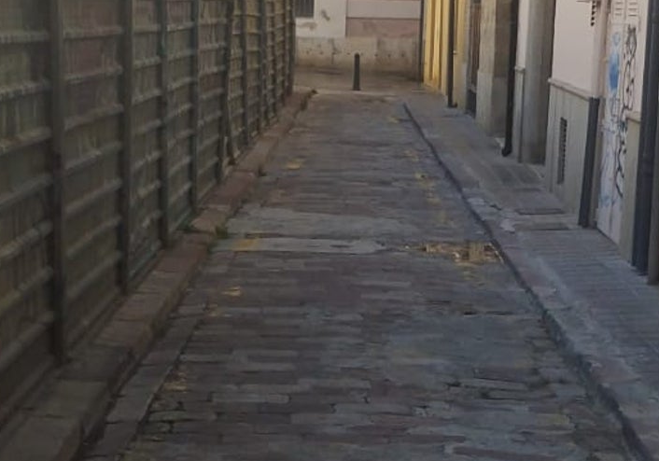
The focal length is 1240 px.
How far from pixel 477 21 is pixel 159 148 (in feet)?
42.5

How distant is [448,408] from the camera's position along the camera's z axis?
20.6 ft

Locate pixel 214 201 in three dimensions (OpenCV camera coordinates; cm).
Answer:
(-110, -28, 1190)

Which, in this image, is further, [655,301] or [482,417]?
[655,301]

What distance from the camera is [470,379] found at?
6.78 meters

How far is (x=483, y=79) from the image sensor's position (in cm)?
1921

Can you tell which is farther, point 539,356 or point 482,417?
point 539,356

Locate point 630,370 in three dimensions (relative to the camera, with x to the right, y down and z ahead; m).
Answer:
(1.61, 0.75, 6.60)

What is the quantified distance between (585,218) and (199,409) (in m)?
5.55

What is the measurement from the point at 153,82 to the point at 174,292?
1556mm

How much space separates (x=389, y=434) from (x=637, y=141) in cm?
428

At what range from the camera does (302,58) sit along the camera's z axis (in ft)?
116

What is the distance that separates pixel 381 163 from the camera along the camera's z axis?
52.7 feet

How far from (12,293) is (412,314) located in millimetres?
3258

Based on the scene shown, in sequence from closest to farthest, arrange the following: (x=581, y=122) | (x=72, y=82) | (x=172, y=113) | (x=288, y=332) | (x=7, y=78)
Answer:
(x=7, y=78)
(x=72, y=82)
(x=288, y=332)
(x=172, y=113)
(x=581, y=122)

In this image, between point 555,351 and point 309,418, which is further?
point 555,351

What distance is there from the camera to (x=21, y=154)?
564cm

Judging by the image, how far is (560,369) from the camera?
7061 millimetres

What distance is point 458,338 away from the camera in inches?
300

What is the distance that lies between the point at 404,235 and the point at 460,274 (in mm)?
1615

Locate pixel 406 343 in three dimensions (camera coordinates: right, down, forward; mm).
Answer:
(462, 680, 7436)

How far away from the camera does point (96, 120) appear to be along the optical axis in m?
7.10

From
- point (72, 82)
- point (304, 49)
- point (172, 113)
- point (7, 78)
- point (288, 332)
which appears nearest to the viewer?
point (7, 78)
